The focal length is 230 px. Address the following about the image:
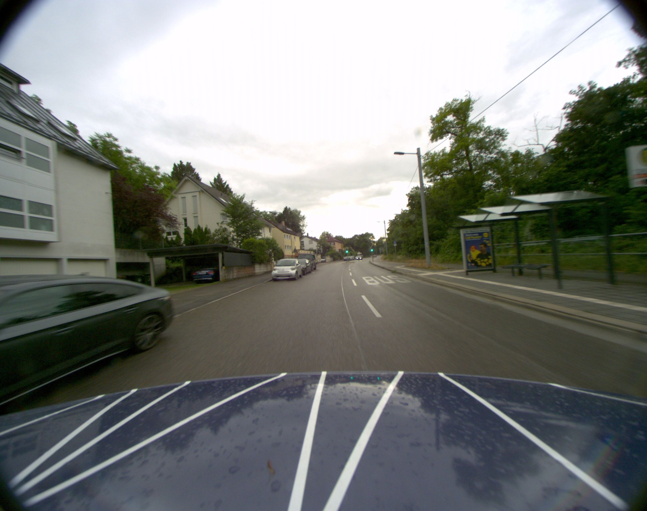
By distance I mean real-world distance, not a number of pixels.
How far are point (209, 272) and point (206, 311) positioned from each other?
9.59 meters

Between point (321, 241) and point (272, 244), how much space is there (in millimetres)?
48378

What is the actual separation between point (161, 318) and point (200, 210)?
29959mm

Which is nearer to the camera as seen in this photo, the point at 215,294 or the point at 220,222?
the point at 215,294

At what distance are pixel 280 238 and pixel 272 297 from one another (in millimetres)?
45953

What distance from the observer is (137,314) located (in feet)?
12.6

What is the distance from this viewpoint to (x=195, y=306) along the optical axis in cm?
846

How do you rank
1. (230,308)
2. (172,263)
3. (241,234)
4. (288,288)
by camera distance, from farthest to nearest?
1. (241,234)
2. (172,263)
3. (288,288)
4. (230,308)

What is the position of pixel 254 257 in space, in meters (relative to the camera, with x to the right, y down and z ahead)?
(-6.44, -0.05, 20.78)

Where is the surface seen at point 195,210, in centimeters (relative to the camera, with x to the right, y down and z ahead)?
(-1726, -635, 3028)

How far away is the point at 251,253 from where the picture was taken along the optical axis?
20.8 metres

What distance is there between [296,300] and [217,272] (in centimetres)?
997

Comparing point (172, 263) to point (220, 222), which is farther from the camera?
point (220, 222)

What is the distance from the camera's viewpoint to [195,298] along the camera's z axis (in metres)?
9.87

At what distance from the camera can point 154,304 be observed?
14.2ft

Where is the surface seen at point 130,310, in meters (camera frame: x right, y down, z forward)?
(-3.28, 0.88, 3.84)

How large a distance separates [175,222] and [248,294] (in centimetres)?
1086

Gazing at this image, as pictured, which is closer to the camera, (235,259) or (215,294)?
(215,294)

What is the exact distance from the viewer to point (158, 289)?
4.57m

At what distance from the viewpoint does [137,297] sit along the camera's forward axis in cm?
402

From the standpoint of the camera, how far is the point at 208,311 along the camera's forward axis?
7.58 metres

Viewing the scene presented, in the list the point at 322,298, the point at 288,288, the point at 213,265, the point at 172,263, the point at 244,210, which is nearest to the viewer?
the point at 322,298

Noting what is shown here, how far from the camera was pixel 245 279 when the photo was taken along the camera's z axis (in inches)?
679
